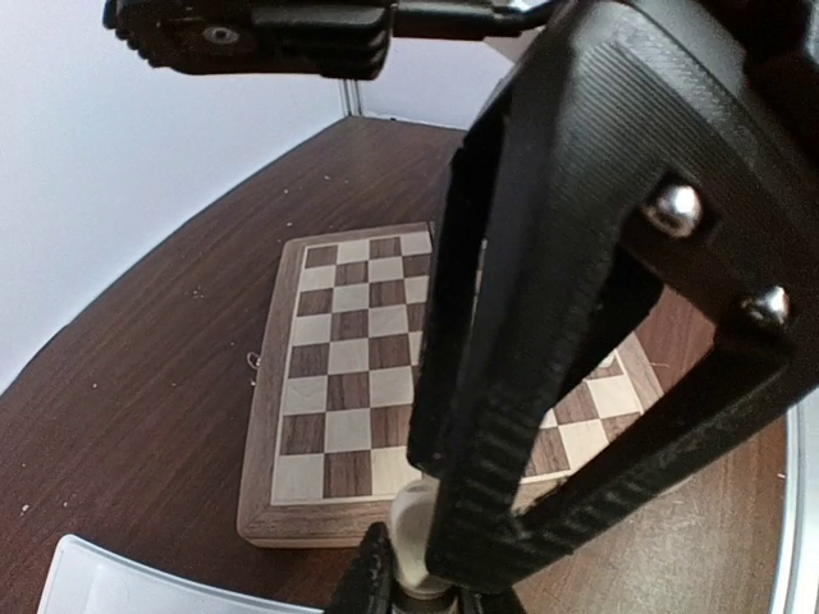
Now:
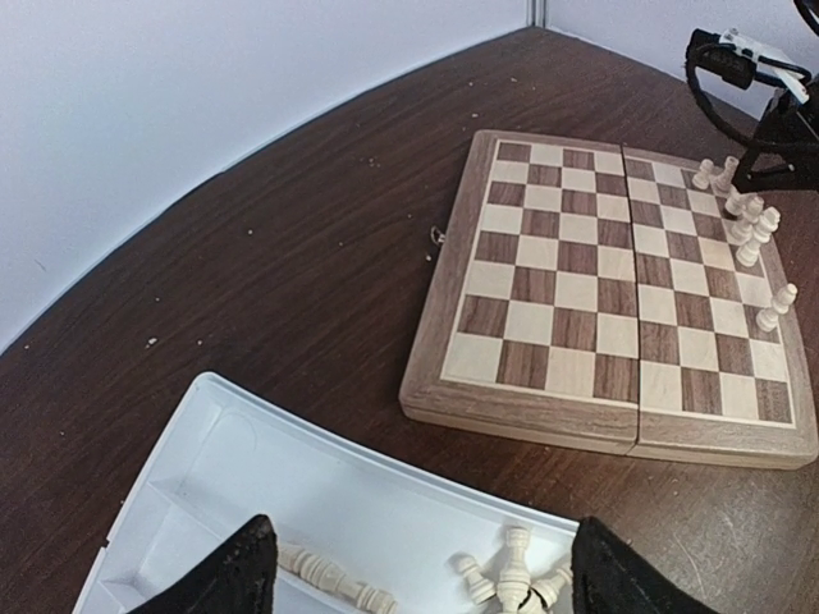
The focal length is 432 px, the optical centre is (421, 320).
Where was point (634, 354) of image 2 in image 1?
hidden
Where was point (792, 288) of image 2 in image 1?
hidden
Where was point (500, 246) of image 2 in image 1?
[312, 358]
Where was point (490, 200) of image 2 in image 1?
[300, 312]
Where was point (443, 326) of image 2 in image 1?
[266, 453]
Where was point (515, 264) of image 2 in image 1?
[327, 373]
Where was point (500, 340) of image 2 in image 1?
[322, 455]
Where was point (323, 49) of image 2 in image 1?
[143, 184]
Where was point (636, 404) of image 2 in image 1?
hidden
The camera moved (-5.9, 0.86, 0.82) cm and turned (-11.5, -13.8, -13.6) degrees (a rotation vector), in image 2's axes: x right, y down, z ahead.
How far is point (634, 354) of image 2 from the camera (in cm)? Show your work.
In image 1: hidden, so can't triangulate
Depth by eye ≈ 24.8 cm
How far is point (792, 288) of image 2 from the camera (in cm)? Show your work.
In image 1: hidden, so can't triangulate
Depth by eye ≈ 21.2 cm
